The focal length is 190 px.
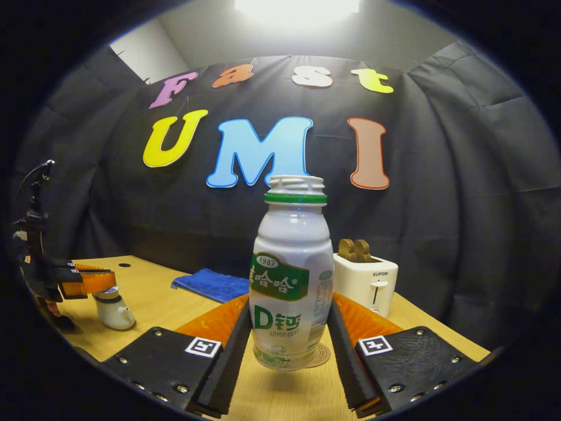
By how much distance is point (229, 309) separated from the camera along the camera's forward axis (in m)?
0.110

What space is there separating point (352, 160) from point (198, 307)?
0.597 m

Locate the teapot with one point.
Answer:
[113, 310]

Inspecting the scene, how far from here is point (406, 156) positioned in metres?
0.496

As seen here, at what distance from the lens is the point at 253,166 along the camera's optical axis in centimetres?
51.1

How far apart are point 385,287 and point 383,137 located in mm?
520

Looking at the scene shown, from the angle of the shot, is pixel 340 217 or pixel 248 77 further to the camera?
pixel 248 77

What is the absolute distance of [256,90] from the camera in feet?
1.898

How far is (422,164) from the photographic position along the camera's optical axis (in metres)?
0.470

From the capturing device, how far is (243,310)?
0.109 metres

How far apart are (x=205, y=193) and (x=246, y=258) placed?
0.249m

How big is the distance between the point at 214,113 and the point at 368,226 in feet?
2.239

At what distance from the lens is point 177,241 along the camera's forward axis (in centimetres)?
54.4

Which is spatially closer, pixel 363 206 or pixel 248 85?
pixel 363 206

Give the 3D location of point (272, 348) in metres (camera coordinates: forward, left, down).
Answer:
(0.098, 0.007, 0.110)

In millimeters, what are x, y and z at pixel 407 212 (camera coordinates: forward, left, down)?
(488, -394, 5)

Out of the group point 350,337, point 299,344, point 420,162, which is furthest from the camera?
point 420,162

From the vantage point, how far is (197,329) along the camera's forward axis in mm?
79
